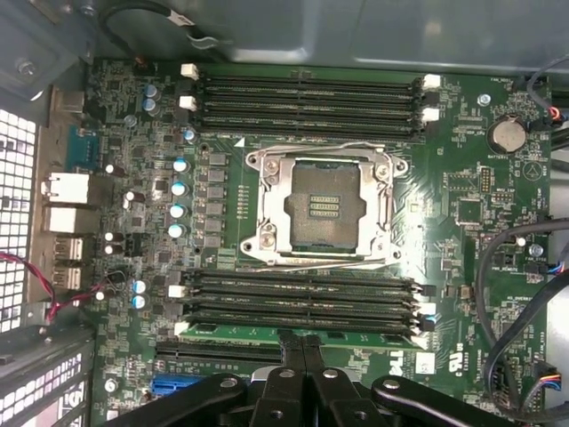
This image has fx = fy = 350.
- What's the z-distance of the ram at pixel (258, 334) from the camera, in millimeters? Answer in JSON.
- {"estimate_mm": 205}
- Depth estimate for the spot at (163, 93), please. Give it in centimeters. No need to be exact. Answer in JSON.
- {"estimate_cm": 23}
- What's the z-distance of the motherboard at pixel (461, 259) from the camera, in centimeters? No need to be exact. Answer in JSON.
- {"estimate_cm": 22}
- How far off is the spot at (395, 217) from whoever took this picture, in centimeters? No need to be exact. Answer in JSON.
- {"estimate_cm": 22}
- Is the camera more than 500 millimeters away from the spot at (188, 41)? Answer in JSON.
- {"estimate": false}
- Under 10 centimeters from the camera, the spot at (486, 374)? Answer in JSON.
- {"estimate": false}
